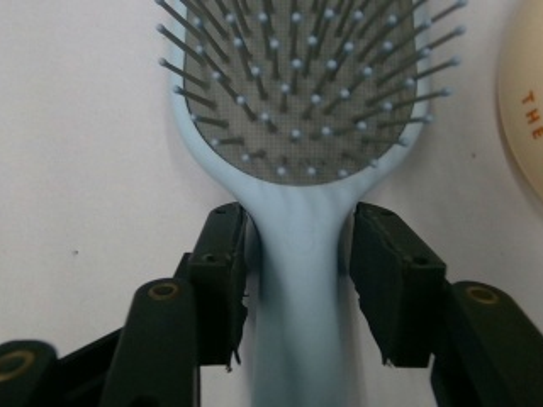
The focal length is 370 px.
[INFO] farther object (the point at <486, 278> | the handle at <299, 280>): point at <486, 278>
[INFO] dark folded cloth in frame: 0
